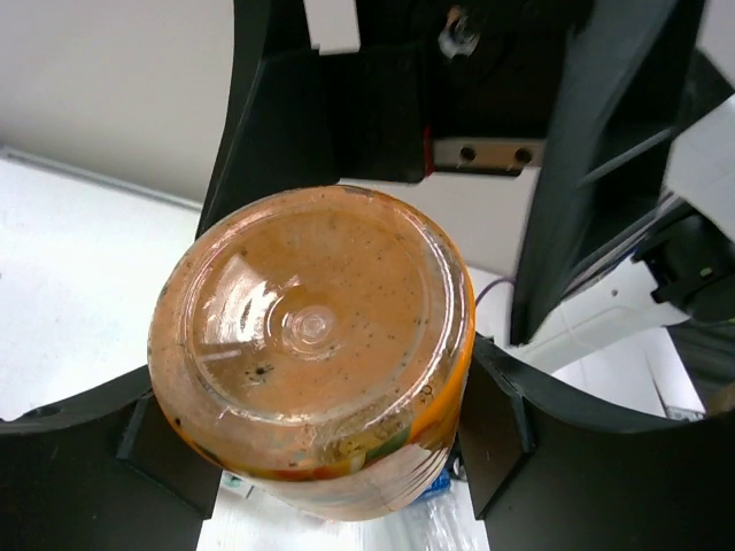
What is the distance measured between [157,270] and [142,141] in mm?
207

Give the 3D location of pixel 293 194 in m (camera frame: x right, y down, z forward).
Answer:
(-0.018, -0.021, 0.108)

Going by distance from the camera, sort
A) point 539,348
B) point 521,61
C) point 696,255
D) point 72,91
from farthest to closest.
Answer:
point 72,91
point 539,348
point 696,255
point 521,61

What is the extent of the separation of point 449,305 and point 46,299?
0.599 metres

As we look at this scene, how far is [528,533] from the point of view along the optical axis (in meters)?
0.083

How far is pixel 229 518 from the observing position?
468 millimetres

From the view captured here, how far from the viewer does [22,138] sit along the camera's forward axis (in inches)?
26.17

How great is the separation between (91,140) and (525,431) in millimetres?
773

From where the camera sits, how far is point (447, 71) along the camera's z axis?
6.17 inches

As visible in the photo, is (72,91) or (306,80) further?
(72,91)

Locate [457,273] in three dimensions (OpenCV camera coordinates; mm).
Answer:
(18, -2, 92)

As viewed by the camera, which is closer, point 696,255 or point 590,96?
point 590,96

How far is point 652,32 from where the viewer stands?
0.096 metres

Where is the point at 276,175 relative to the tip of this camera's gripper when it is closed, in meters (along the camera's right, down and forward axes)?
(-0.027, -0.053, 0.007)

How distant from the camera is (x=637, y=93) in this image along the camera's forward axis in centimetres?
12.2

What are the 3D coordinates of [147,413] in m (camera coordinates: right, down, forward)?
(-0.040, 0.024, 0.080)

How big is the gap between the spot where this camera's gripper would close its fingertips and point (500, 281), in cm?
75.6

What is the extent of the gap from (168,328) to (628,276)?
0.445m

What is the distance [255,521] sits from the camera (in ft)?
1.559

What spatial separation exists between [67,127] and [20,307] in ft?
0.956

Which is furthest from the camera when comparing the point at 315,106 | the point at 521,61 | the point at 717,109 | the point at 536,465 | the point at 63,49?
the point at 63,49

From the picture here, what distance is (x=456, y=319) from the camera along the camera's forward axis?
0.086 metres

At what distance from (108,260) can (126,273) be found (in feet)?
0.104

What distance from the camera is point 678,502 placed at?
4.8 centimetres

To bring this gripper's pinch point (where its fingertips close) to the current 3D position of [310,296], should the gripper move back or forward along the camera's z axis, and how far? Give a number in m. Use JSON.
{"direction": "back", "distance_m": 0.055}

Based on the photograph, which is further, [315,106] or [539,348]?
[539,348]

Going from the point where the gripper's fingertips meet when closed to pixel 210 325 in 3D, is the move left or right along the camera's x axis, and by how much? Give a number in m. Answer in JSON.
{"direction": "left", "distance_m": 0.027}
